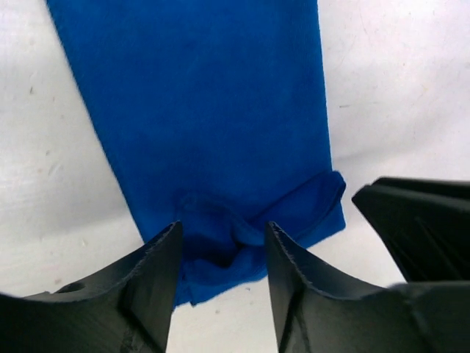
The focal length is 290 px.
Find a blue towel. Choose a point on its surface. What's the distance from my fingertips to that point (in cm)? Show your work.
Where the fingertips would meet: pixel (223, 226), depth: about 14.8 cm
Blue towel: pixel (203, 91), depth: about 16.7 cm
Ahead = object depth - fingertip depth = 16.7 - 14.8 = 1.9 cm
Right of the fingertips: about -1.3 cm
Down from the fingertips: about -7.5 cm
Straight-line distance = sqrt(ahead^2 + right^2 + down^2) = sqrt(1.9^2 + (-1.3)^2 + (-7.5)^2) = 7.8 cm
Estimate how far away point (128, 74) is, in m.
0.148
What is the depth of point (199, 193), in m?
0.187
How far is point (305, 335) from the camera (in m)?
0.062
